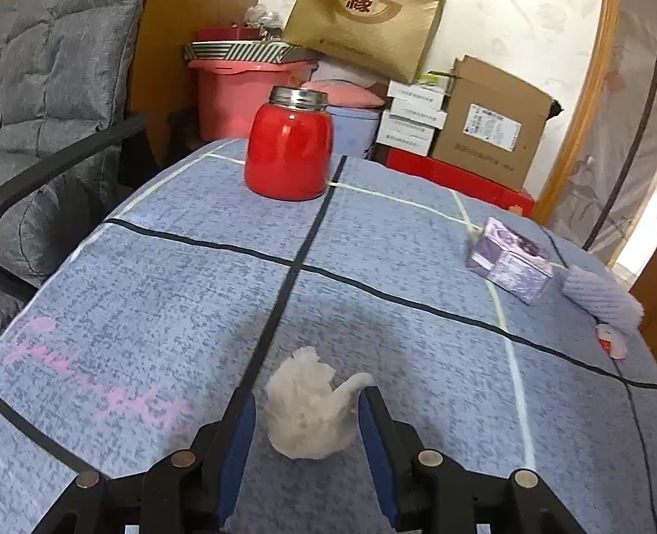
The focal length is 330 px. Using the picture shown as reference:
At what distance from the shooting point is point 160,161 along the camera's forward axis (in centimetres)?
63.1

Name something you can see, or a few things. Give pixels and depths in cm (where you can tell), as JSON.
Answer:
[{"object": "red jar", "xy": [289, 146], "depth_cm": 27.6}, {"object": "crumpled white tissue", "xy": [311, 410], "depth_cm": 11.4}, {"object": "blue tablecloth", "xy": [206, 299], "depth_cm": 18.0}, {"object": "grey padded chair", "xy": [24, 111]}]

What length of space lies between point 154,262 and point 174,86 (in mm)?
582

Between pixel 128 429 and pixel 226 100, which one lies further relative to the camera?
pixel 226 100

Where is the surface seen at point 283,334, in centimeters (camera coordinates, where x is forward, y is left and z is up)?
(17.1, 2.4, -3.6)

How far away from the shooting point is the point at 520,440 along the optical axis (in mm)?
142

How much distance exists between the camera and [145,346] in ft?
0.47

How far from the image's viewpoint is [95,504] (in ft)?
0.15

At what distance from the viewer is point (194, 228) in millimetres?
233

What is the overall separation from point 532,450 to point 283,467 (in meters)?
0.14

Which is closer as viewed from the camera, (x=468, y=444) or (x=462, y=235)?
(x=468, y=444)

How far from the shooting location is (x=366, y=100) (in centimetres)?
69.1

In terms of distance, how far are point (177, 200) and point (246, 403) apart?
220 mm

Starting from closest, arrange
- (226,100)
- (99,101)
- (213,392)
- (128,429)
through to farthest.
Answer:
(128,429), (213,392), (99,101), (226,100)

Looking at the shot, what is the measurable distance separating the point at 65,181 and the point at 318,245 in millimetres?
268

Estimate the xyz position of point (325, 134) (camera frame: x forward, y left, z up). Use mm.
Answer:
(292, 1, 125)

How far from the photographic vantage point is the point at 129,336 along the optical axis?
0.483 ft

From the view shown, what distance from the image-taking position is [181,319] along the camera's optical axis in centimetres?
16.5
